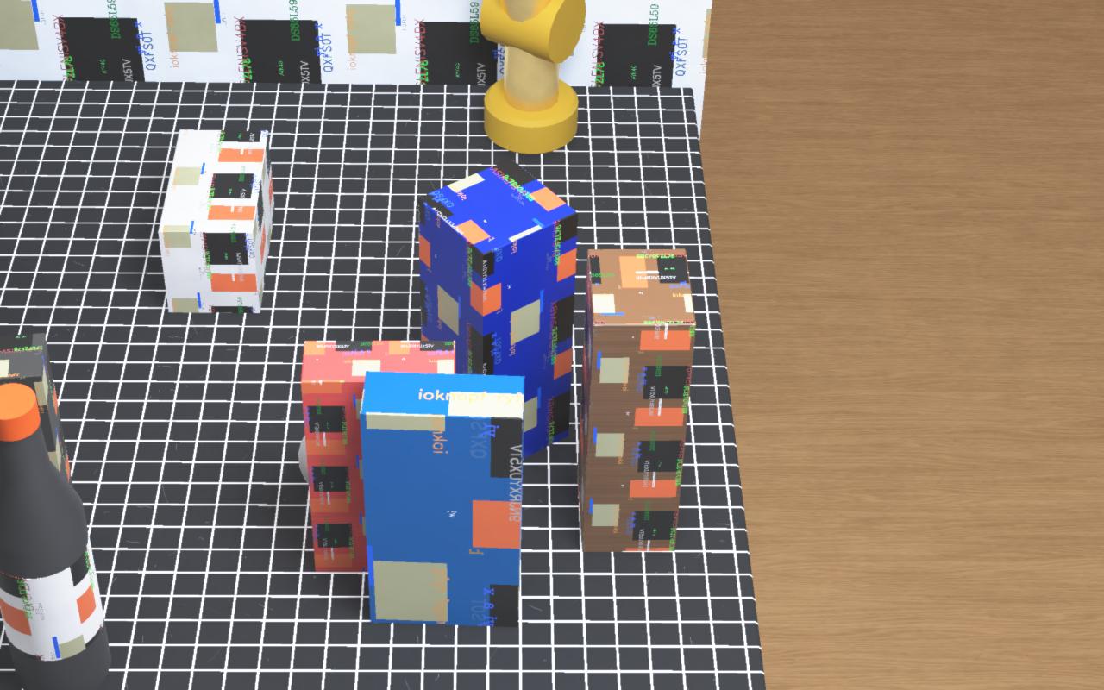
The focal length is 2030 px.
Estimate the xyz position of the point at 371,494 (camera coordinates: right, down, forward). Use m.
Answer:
(-0.112, 0.092, 1.255)

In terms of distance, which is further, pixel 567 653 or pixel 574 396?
pixel 574 396

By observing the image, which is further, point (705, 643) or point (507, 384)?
point (705, 643)

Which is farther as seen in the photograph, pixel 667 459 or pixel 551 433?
pixel 551 433

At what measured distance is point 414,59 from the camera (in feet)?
5.86

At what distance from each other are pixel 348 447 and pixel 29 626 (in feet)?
0.73

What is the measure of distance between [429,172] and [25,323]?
1.184 ft

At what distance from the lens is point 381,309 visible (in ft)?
5.16

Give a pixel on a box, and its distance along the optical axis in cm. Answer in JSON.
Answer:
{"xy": [504, 287], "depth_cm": 133.2}

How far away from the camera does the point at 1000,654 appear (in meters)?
2.53

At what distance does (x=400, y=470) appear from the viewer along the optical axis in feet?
4.07

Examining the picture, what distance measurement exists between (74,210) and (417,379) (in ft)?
1.77

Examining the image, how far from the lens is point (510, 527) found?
1272 mm

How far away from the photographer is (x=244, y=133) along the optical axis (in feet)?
5.27

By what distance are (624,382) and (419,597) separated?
0.639 feet

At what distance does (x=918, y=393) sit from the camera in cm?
288.8

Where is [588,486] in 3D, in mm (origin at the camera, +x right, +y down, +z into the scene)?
(24, 94, 1344)

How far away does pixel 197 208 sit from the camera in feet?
5.03
